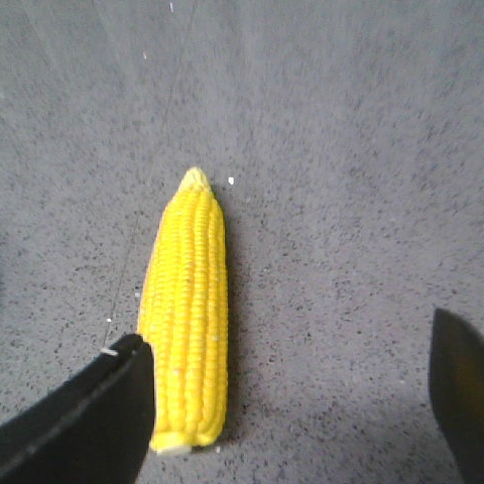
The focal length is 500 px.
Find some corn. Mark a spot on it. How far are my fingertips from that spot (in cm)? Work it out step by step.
Where the fingertips would meet: at (297, 366), depth ≈ 11.7 cm
Corn: at (184, 301), depth ≈ 26.6 cm
Ahead = object depth − fingertip depth = 26.6 − 11.7 = 14.9 cm
Right of the fingertips ≈ -5.7 cm
Down from the fingertips ≈ 0.6 cm
Distance = √(ahead² + right² + down²) = √(14.9² + (-5.7)² + 0.6²) = 16.0 cm
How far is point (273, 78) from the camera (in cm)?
45.2
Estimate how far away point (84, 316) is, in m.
0.317
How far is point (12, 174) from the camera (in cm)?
39.2
